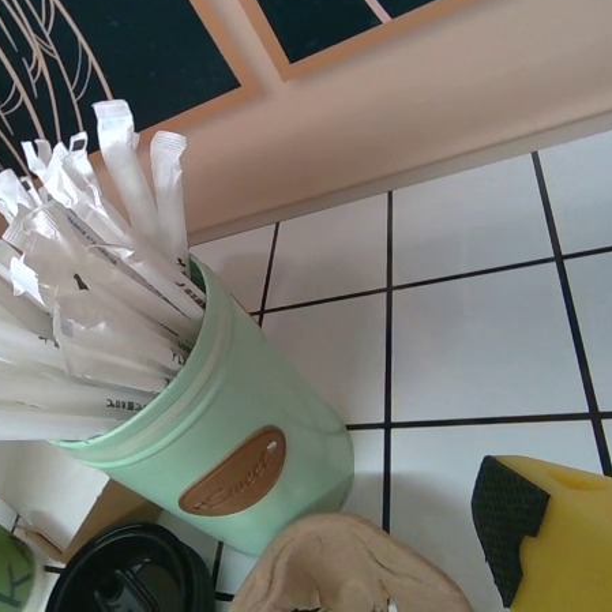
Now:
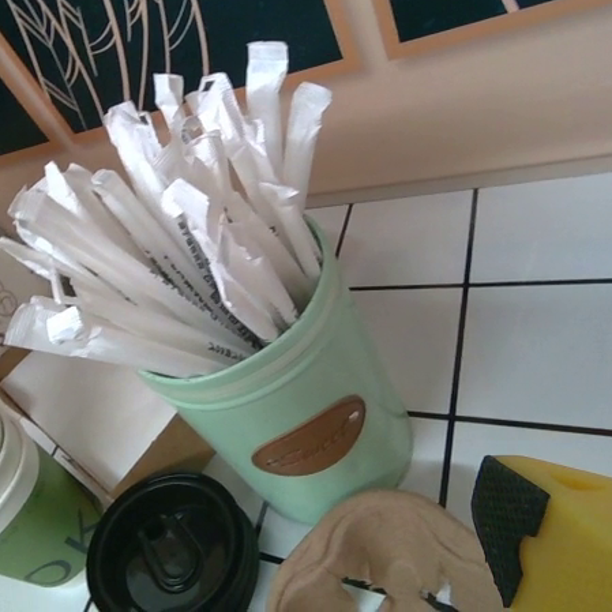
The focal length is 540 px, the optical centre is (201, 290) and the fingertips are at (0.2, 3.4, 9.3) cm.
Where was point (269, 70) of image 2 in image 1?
[116, 126]
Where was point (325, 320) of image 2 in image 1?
[215, 360]
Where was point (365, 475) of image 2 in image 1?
[304, 498]
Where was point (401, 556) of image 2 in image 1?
[350, 577]
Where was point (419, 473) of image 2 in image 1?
[361, 487]
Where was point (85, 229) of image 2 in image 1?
out of view
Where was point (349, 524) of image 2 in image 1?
[290, 553]
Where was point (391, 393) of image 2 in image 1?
[323, 411]
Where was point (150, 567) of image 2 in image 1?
out of view
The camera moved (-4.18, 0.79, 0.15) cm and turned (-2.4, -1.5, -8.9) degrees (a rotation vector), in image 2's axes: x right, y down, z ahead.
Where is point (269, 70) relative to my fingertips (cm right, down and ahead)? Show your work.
Match in image 1: (116, 126)
Lens distortion: small
Without the rotation = (116, 126) rotated by (2.4, 1.5, 8.9) degrees = (158, 91)
Disparity in x = 158 − 269 = -111 px
Pixels from centre = 158 − 201 = -43 px
Depth = (focal length × move right − pixels from centre × move ahead) ÷ disparity = (540 × (-4.18) − (-43) × 0.15) ÷ (-111) = (-2257.2 − (-6.45)) ÷ (-111) = -2250.75 ÷ (-111) = 20.3 cm
Right of the camera = (x − centre x) × depth ÷ focal length = (269 − 201) × 20.3 ÷ 540 = 2.6 cm
Down from the camera = (y − centre y) × depth ÷ focal length = (70 − 290) × 20.3 ÷ 540 = -8.3 cm
Offset = (right, down, depth) − fingertips = (2.6, -8.3, 20.3) − (0.2, 3.4, 9.3) = (2.4, -11.7, 11.0) cm
Would closing now pinch that exact spot? no
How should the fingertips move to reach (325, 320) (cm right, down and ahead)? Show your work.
Match in image 1: (215, 360)
Lens distortion: small
Without the rotation = (215, 360) rotated by (2.4, 1.5, 8.9) degrees = (220, 340)
Disparity in x = 220 − 325 = -105 px
Pixels from centre = 220 − 201 = 19 px
Depth = (focal length × move right − pixels from centre × move ahead) ÷ disparity = (540 × (-4.18) − 19 × 0.15) ÷ (-105) = (-2257.2 − 2.85) ÷ (-105) = -2260.05 ÷ (-105) = 21.5 cm
Right of the camera = (x − centre x) × depth ÷ focal length = (325 − 201) × 21.5 ÷ 540 = 4.9 cm
Down from the camera = (y − centre y) × depth ÷ focal length = (320 − 290) × 21.5 ÷ 540 = 1.2 cm
Offset = (right, down, depth) − fingertips = (4.9, 1.2, 21.5) − (0.2, 3.4, 9.3) = (4.7, -2.2, 12.2) cm
Would closing now pinch that exact spot? no
